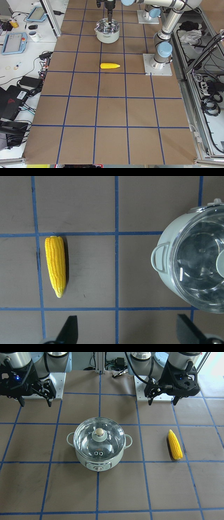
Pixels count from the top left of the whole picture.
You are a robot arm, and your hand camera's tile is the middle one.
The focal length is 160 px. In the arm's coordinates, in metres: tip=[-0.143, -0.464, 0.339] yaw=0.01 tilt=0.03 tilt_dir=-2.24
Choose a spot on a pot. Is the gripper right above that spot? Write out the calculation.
Pot: at (161, 254)
Spot straight below the gripper: (119, 264)
Offset right in the picture: about 0.103 m
Offset up in the picture: about 0.038 m
Picture right, in the arm's axes = (cos(yaw), sin(yaw)) = (cos(0.01), sin(0.01)) = (1.000, 0.010)
Picture up, in the arm's axes = (-sin(yaw), cos(yaw)) = (-0.010, 1.000)
Move = offset right * picture right + offset up * picture up = 0.103 * (1.000, 0.010) + 0.038 * (-0.010, 1.000) = (0.103, 0.039) m
New position = tip + move = (-0.143, -0.464) + (0.103, 0.039) = (-0.040, -0.425) m
Length of the move = sqrt(0.103^2 + 0.039^2) = 0.110 m
Lined up (within 0.02 m)? 0.110 >= 0.02, so no
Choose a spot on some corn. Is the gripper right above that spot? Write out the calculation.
Corn: at (56, 265)
Spot straight below the gripper: (119, 264)
Offset right in the picture: about -0.178 m
Offset up in the picture: about 0.005 m
Picture right, in the arm's axes = (cos(yaw), sin(yaw)) = (cos(0.01), sin(0.01)) = (1.000, 0.010)
Picture up, in the arm's axes = (-sin(yaw), cos(yaw)) = (-0.010, 1.000)
Move = offset right * picture right + offset up * picture up = -0.178 * (1.000, 0.010) + 0.005 * (-0.010, 1.000) = (-0.178, 0.003) m
New position = tip + move = (-0.143, -0.464) + (-0.178, 0.003) = (-0.321, -0.461) m
Length of the move = sqrt((-0.178)^2 + 0.003^2) = 0.178 m
Lined up (within 0.02 m)? 0.178 >= 0.02, so no
